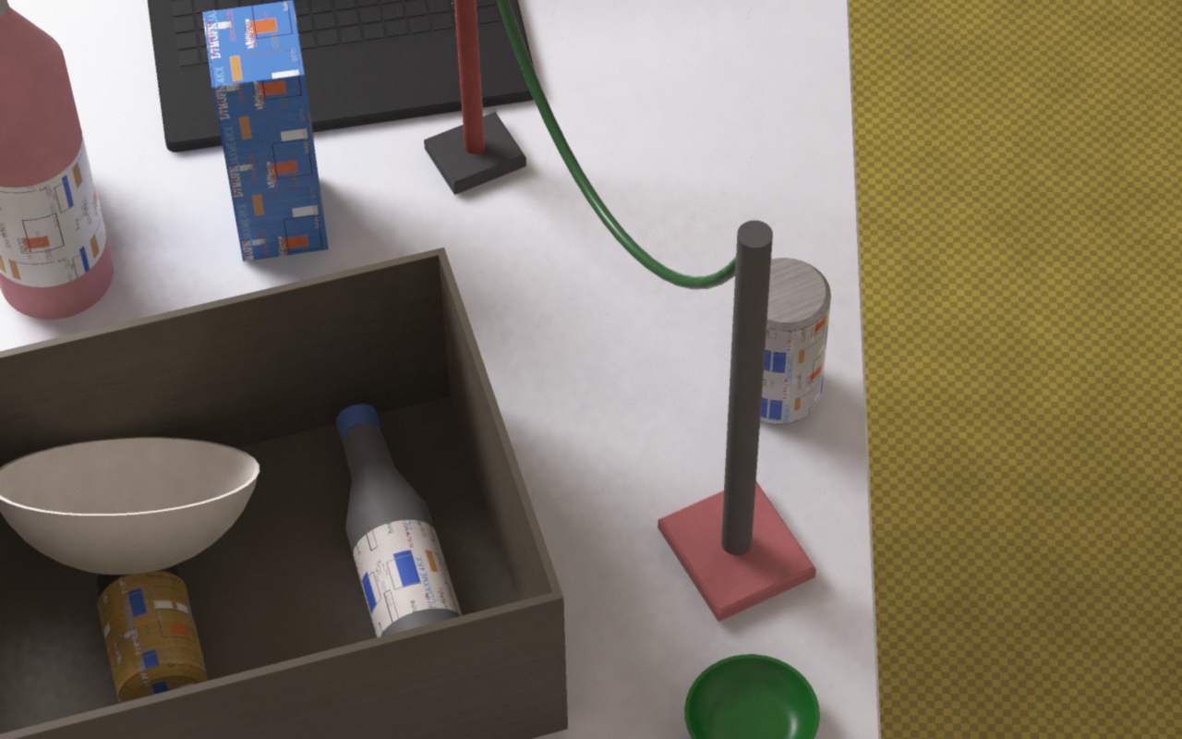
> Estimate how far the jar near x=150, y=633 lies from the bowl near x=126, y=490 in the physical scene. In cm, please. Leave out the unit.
14
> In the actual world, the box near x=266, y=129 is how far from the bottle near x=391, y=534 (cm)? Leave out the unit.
33
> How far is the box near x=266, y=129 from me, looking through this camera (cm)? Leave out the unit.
204
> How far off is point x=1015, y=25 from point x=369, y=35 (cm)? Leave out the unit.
117
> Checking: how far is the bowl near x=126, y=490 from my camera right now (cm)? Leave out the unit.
198
